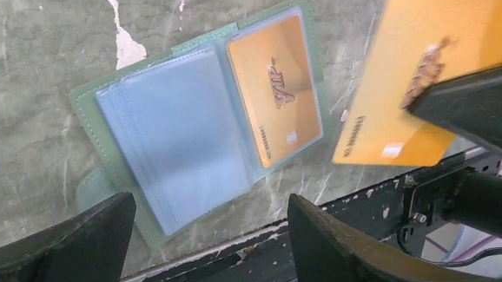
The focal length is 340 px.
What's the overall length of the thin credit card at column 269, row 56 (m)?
Looks like 0.086 metres.
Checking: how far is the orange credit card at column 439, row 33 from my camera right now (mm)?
I'd say 123 millimetres.
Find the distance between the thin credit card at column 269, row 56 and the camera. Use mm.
Roughly 208 millimetres from the viewpoint.
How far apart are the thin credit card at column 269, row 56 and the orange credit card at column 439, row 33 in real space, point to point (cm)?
About 10.0 centimetres.
